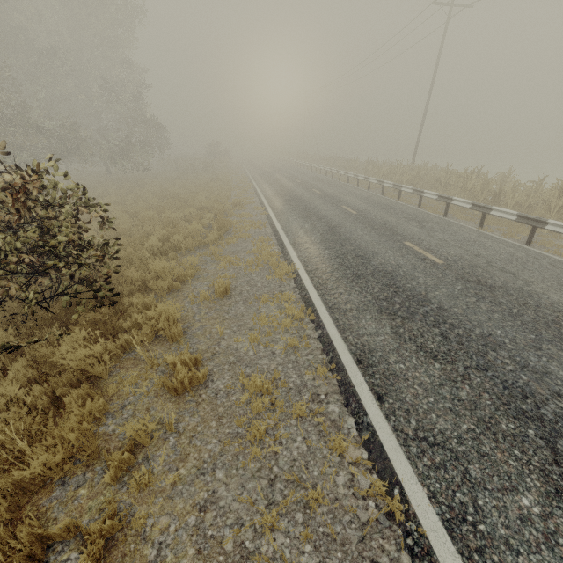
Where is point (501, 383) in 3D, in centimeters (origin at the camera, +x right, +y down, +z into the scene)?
(292, 134, 372)

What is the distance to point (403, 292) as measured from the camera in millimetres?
5992

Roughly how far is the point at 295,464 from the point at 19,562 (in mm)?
2445

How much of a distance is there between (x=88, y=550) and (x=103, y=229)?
5075 mm

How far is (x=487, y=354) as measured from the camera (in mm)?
4219

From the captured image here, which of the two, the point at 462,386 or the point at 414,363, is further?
the point at 414,363

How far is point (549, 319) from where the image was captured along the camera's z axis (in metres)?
4.96

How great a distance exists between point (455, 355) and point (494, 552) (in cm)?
241

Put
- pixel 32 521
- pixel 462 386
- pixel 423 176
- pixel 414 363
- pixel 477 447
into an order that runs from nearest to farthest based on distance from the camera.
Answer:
1. pixel 32 521
2. pixel 477 447
3. pixel 462 386
4. pixel 414 363
5. pixel 423 176

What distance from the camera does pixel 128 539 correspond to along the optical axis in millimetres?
2498

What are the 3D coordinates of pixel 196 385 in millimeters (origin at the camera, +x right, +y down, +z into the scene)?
(-1231, 1512, 4082)

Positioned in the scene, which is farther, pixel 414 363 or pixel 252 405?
pixel 414 363

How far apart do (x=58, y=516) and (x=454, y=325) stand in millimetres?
5779

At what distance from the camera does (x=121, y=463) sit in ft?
9.90

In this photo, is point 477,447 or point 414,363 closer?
point 477,447

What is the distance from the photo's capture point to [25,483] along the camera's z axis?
2908 millimetres

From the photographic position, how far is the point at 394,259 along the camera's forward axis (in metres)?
7.59

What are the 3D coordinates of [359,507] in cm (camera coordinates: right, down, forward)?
(74, 215, 268)

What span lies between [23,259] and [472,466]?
257 inches

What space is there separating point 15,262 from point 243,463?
452 cm

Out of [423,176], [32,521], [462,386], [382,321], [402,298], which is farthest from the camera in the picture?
[423,176]

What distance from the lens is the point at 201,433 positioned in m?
3.41
